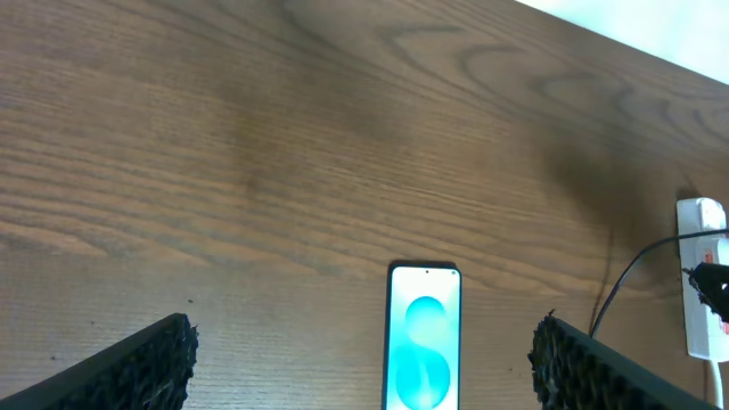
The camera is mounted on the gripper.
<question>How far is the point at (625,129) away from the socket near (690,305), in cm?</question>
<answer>Roughly 24.6cm</answer>
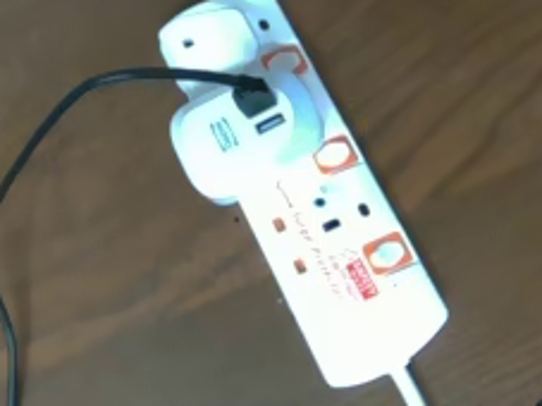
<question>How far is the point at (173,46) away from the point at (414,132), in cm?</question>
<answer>Roughly 13.5cm</answer>
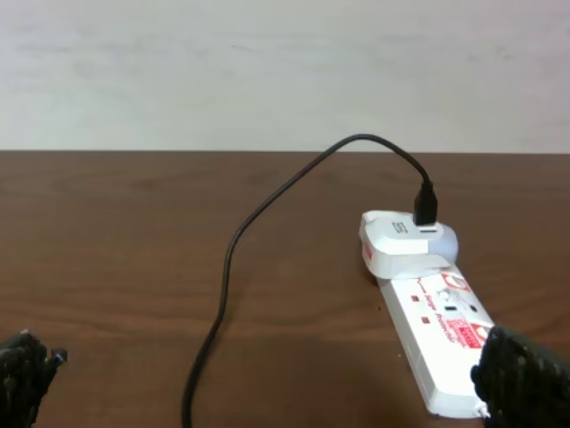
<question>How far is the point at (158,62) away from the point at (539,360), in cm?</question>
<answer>Roughly 56.3cm</answer>
